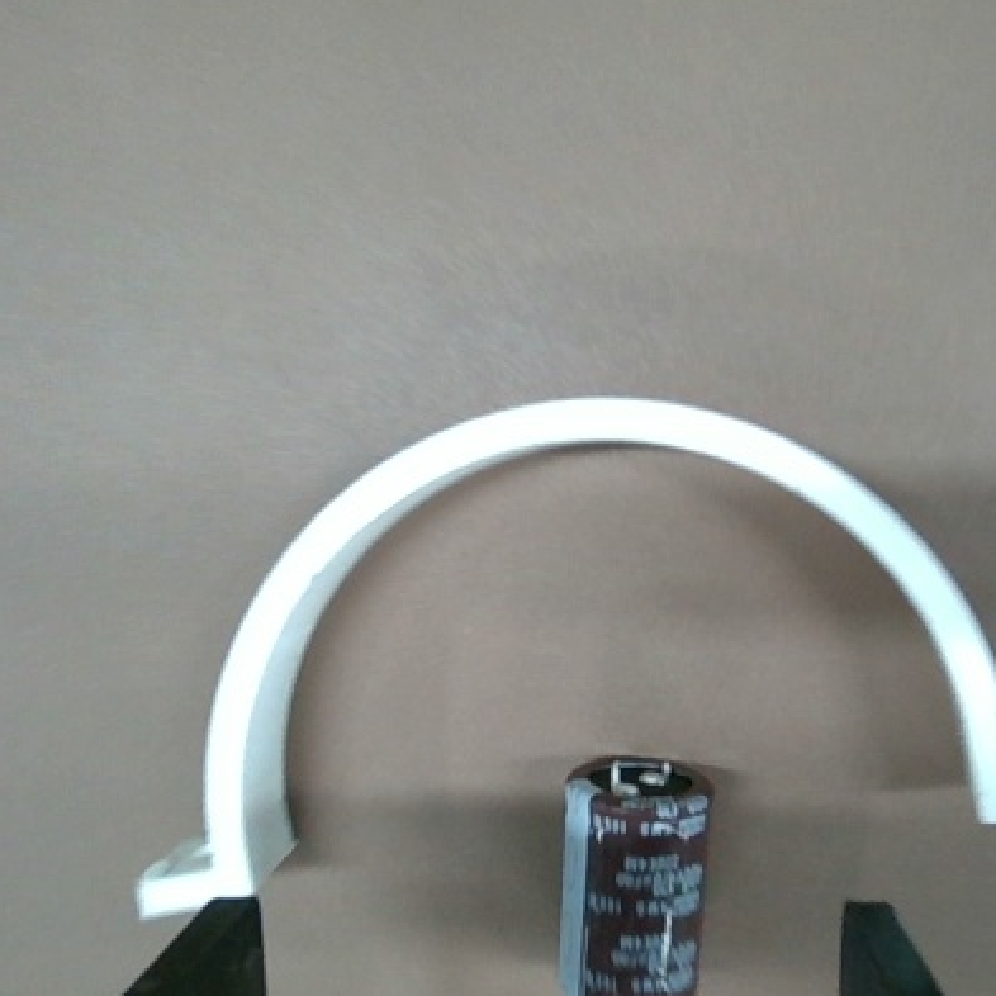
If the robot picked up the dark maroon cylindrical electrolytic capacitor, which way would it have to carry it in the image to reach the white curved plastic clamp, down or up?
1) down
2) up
2)
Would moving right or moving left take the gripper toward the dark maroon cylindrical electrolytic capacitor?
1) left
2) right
2)
